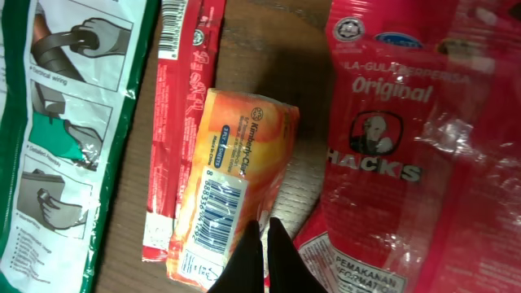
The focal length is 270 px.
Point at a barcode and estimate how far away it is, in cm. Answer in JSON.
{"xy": [223, 195], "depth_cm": 8.9}
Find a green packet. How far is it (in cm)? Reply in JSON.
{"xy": [75, 44], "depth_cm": 13.9}
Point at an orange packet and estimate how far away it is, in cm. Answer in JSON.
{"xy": [247, 133], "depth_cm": 8.4}
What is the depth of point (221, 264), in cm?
9.3
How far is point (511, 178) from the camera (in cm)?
7.9
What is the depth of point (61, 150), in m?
0.151
